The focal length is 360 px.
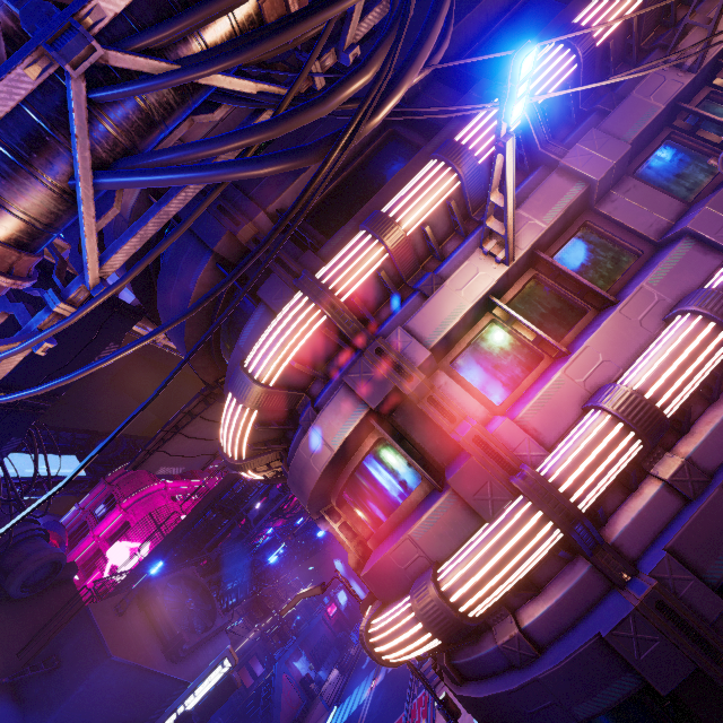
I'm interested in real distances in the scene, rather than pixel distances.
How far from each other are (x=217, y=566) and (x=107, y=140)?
29652 millimetres

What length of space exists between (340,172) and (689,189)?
6.81 m

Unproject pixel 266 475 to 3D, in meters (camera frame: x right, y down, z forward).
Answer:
(-2.47, 2.94, 9.35)

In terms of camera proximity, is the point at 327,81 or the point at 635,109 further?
the point at 327,81

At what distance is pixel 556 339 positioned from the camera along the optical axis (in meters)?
6.39

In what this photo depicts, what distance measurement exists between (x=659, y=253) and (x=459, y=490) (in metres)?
5.21

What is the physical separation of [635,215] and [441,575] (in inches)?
270

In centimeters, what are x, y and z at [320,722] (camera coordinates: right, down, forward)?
(-296, 2591, 2595)

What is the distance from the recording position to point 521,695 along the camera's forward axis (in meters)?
4.94

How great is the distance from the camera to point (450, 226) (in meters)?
6.96

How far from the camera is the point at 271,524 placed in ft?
200

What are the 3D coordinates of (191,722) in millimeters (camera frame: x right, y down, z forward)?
(-9487, 20140, 20172)

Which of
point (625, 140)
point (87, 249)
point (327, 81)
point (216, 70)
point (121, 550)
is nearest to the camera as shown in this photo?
point (216, 70)

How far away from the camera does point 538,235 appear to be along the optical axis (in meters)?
6.25

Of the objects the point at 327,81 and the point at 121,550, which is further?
the point at 121,550

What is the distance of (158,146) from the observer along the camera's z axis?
5.52m

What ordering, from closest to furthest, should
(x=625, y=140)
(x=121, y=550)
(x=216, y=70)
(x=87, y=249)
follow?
(x=216, y=70) < (x=87, y=249) < (x=625, y=140) < (x=121, y=550)

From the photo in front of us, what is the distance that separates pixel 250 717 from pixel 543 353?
43.2m

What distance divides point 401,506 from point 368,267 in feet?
13.8

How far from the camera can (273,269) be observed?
6.75m

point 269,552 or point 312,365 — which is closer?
point 312,365

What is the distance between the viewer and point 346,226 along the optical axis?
7.16 m

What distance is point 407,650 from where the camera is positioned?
5.45 meters
